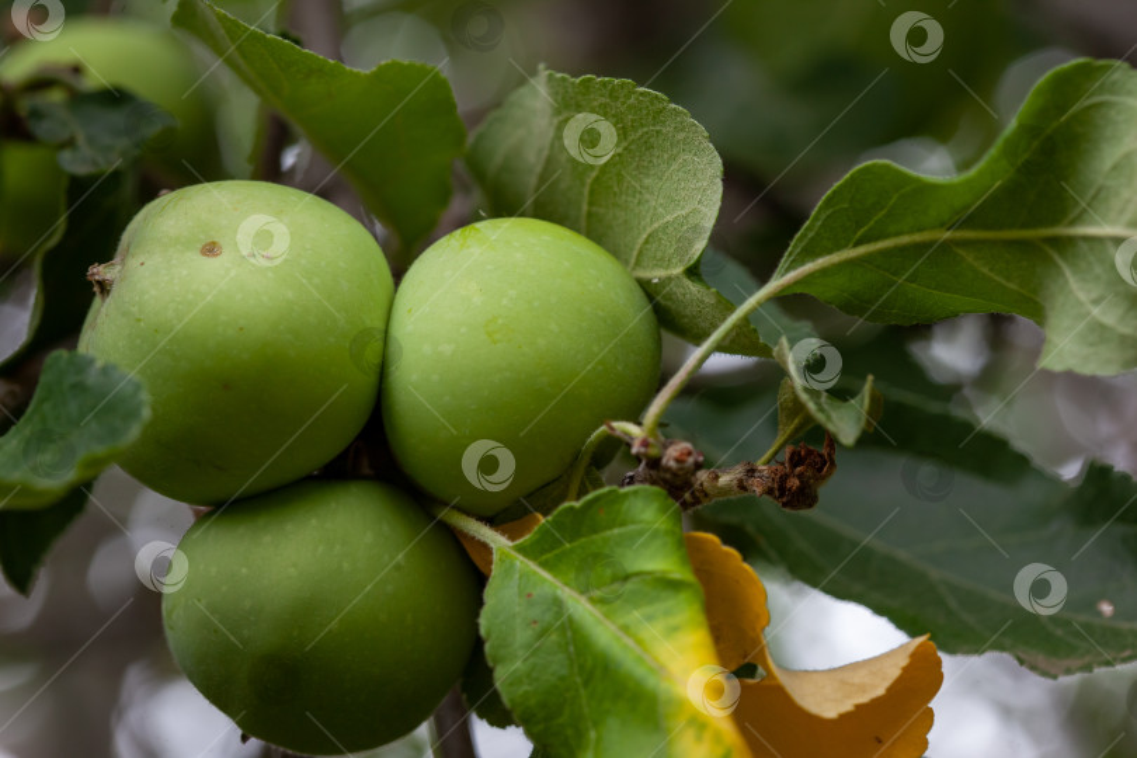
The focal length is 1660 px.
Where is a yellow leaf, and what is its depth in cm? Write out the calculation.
Position in the image: (730, 600)
Opposite edges: (705, 532), (758, 664)
Size in pixels = √((758 − 705)² + (664 − 532)²) = 142 px
True size ≈ 2.4 cm
Depth = focal length × true size ÷ size in pixels = 1660 × 2.4 ÷ 142 = 28.1 cm
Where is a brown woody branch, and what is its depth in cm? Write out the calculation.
Position in the image: (739, 477)
Opposite edges: (623, 477), (831, 475)
Size in pixels = √((831 − 623)² + (477 − 475)²) = 208 px
True size ≈ 3.5 cm
Depth = focal length × true size ÷ size in pixels = 1660 × 3.5 ÷ 208 = 27.9 cm
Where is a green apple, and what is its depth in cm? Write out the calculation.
Position in the image: (242, 336)
Opposite edges: (219, 501), (264, 184)
Size in pixels = √((264 − 219)² + (501 − 184)²) = 320 px
True size ≈ 5.5 cm
Depth = focal length × true size ÷ size in pixels = 1660 × 5.5 ÷ 320 = 28.5 cm
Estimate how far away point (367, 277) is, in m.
0.296
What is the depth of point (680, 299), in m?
0.306
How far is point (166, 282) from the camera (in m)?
0.279
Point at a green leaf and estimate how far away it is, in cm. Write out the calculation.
Position in the image: (614, 185)
Opposite edges: (515, 93), (768, 348)
Size in pixels = √((768 − 515)² + (348 − 93)²) = 359 px
True size ≈ 6.7 cm
Depth = focal length × true size ÷ size in pixels = 1660 × 6.7 ÷ 359 = 31.0 cm
